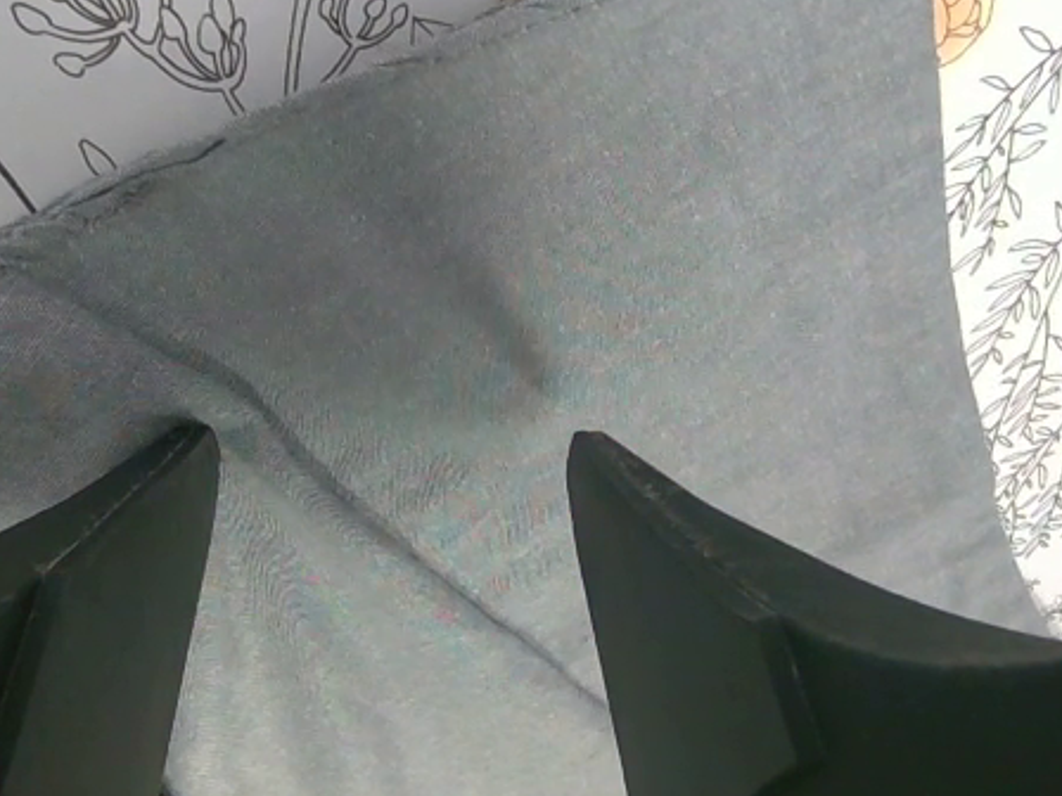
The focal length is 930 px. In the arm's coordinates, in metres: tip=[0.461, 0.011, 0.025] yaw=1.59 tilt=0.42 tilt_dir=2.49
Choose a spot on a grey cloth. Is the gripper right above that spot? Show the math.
Grey cloth: pixel (638, 212)
Going straight down, the gripper lands at: (382, 436)
Error right in the image ≈ 0.041 m
Error up in the image ≈ 0.035 m
Image right, in the arm's axes = (cos(yaw), sin(yaw)) = (cos(1.59), sin(1.59)) = (-0.019, 1.000)
Image up, in the arm's axes = (-sin(yaw), cos(yaw)) = (-1.000, -0.019)
Move = error right × image right + error up × image up = 0.041 × (-0.019, 1.000) + 0.035 × (-1.000, -0.019) = (-0.036, 0.040) m
Goal = tip + move = (0.461, 0.011) + (-0.036, 0.040) = (0.425, 0.051) m
Length of the move = √((-0.036)² + 0.040²) = 0.054 m
Lined up (within 0.02 m)? 0.054 ≥ 0.02, so no
